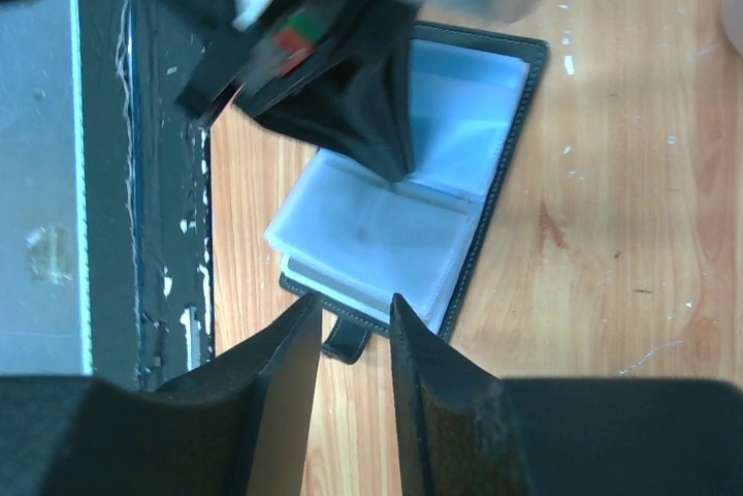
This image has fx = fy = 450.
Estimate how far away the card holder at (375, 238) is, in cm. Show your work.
True size: about 17.5 cm
Edge pixels: (333, 355), (446, 27)
Size in pixels = sqrt((446 - 333)^2 + (355 - 27)^2) = 347 px
Depth = focal length * true size / size in pixels = 450 * 17.5 / 347 = 22.7 cm
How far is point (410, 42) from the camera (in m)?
0.159
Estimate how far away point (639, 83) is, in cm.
18.9
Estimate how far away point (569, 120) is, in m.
0.200
